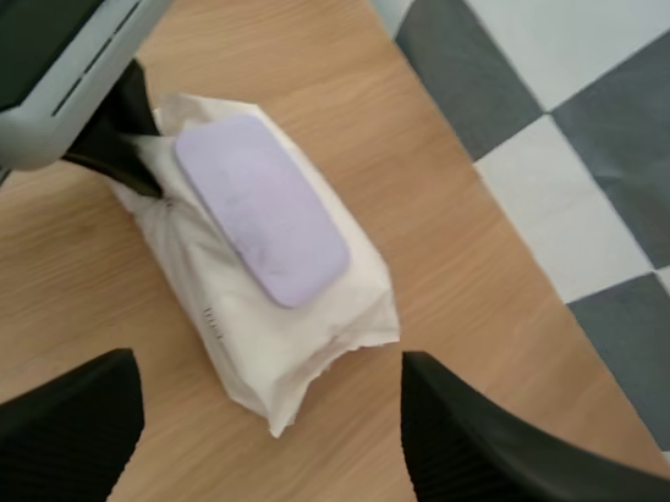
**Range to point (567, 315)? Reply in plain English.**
Roughly 444 millimeters.

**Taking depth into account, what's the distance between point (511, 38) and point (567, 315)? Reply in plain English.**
Straight line: 253 millimeters.

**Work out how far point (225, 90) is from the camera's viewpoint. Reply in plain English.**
I'd estimate 370 millimeters.

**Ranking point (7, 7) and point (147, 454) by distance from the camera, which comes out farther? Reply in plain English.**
Point (147, 454), I'd say.

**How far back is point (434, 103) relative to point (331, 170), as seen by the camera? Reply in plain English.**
Around 71 millimeters deeper.

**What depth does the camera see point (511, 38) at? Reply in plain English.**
It's 395 millimeters away.

